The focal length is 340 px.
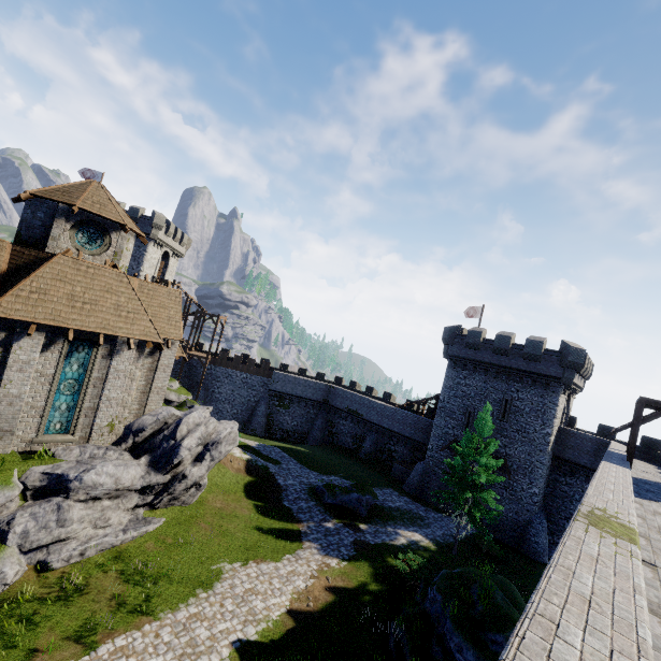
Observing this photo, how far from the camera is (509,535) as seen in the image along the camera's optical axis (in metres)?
28.5

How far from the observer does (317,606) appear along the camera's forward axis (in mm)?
16684

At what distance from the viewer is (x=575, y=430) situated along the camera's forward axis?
29.2 meters

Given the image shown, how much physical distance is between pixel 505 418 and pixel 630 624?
29.9 m

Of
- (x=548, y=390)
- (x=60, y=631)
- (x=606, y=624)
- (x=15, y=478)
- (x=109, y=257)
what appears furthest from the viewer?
(x=548, y=390)

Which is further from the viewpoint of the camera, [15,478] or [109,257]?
[109,257]

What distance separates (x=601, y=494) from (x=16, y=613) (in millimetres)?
19186

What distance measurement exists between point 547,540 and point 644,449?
1151 centimetres

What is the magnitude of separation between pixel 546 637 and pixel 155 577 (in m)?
17.7

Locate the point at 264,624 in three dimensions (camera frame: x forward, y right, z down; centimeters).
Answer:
(1480, -278, 1252)

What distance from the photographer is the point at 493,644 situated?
13278mm

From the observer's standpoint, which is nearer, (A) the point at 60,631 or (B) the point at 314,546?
(A) the point at 60,631

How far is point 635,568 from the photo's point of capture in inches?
199

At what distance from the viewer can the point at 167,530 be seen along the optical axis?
18204mm

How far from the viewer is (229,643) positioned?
13.6 metres

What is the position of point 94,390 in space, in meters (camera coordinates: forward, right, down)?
(17.32, -11.83, 3.02)

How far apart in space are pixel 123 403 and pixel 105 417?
996mm

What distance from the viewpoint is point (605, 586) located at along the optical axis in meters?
4.30

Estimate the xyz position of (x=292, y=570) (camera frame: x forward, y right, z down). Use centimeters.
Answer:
(1864, -201, 1287)

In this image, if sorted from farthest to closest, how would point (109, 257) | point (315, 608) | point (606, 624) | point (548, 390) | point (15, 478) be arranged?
point (548, 390) > point (109, 257) > point (315, 608) > point (15, 478) > point (606, 624)

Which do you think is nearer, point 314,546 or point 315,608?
point 315,608

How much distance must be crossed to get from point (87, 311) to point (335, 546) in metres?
19.5

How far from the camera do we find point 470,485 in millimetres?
23563
